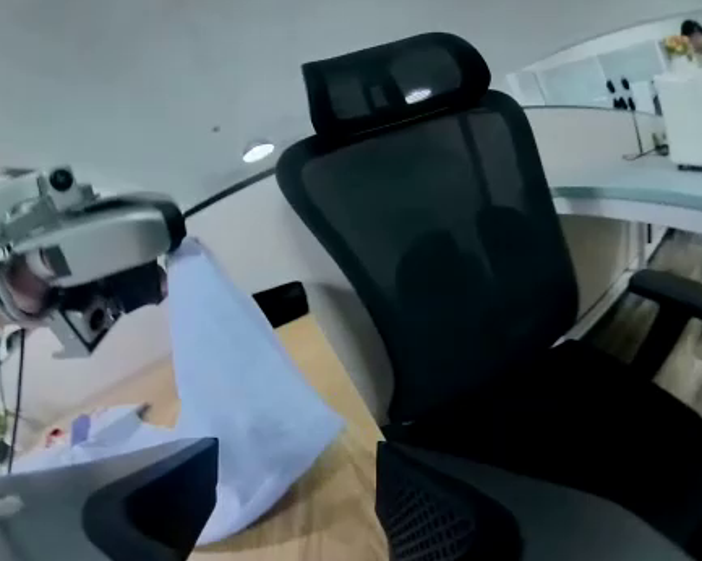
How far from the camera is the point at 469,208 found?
0.425 meters

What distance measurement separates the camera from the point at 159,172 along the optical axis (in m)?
2.862

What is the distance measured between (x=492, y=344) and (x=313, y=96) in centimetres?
52.2

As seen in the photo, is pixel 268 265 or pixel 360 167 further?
pixel 268 265

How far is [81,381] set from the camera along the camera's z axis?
14.03 inches

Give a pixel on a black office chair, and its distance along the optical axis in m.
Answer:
(475,244), 0.429 m

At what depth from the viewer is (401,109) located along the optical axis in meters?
0.411

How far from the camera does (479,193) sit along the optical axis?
42.7 cm

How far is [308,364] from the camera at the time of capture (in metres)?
0.228

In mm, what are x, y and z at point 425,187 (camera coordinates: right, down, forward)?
(128, -158, 418)

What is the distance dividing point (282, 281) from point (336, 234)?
175 mm

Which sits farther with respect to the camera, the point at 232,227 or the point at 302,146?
the point at 232,227

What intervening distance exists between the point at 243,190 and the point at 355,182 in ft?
0.728

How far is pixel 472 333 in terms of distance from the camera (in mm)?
441

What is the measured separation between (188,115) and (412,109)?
444.6 cm

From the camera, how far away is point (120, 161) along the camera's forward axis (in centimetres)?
184.3

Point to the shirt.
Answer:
[240,391]

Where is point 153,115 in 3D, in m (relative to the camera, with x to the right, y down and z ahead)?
(-2.684, -2.594, 2.604)
